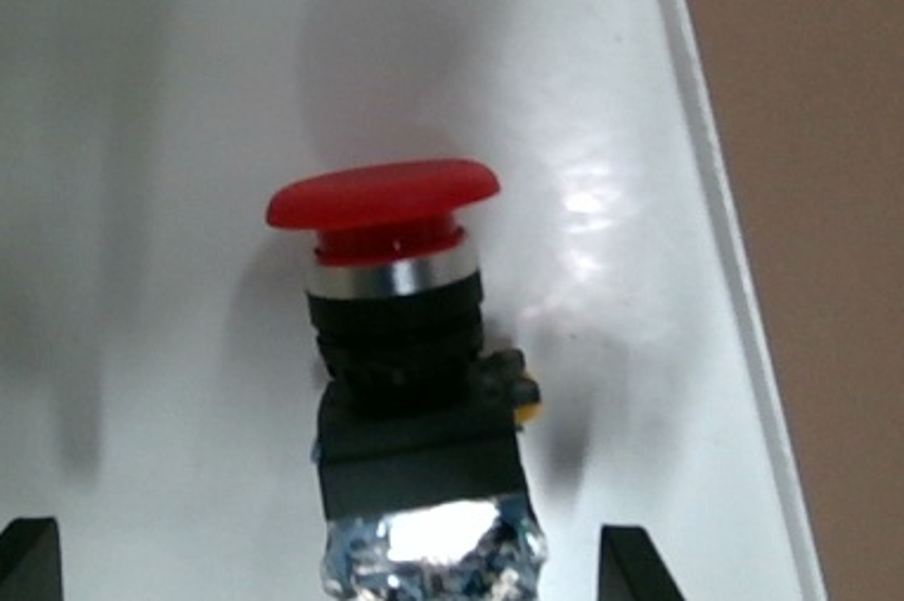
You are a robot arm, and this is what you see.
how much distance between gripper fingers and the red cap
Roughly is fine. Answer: I estimate 6 centimetres.
